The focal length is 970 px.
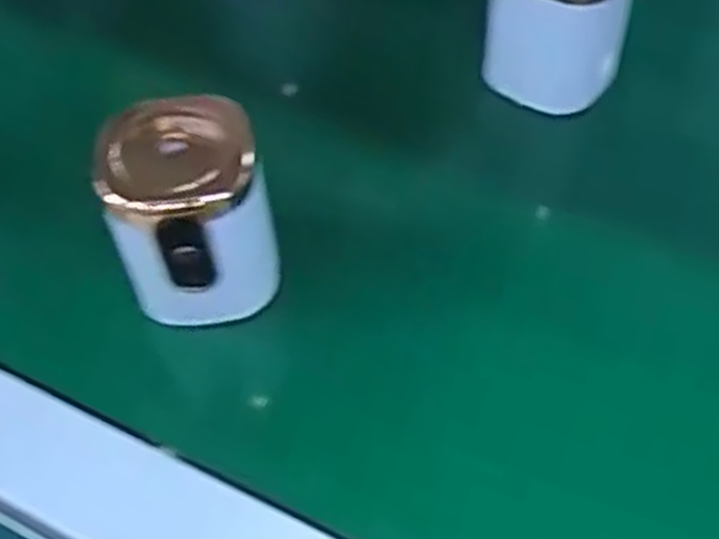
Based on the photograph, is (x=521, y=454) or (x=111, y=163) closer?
(x=111, y=163)

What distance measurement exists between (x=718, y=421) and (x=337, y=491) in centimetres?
19.5

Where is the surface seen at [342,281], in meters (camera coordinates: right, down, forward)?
(-0.008, 0.006, 0.483)

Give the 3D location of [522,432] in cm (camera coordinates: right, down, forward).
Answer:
(8.1, 8.1, 48.2)

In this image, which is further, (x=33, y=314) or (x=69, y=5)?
(x=69, y=5)

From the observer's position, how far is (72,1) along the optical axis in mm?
619

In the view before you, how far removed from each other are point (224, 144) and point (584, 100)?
187 millimetres

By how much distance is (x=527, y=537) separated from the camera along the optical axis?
1.544ft

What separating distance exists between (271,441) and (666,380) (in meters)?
0.203

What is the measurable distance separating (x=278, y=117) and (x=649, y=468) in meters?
0.271

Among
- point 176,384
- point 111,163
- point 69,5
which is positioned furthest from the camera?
point 69,5

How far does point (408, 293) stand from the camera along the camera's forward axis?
489mm

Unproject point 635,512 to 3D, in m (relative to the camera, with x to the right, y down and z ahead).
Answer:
(0.137, 0.121, 0.479)

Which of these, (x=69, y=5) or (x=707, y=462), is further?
(x=69, y=5)

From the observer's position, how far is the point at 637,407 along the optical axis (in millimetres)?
488

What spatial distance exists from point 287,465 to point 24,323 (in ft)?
0.533

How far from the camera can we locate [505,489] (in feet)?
1.552

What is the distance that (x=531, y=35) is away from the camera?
0.427m

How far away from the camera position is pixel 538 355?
0.491m

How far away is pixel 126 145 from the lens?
0.344 metres

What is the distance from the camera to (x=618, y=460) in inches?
19.02

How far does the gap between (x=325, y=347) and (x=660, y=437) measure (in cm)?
17.5

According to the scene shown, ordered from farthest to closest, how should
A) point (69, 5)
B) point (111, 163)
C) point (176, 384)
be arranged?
point (69, 5) > point (176, 384) > point (111, 163)
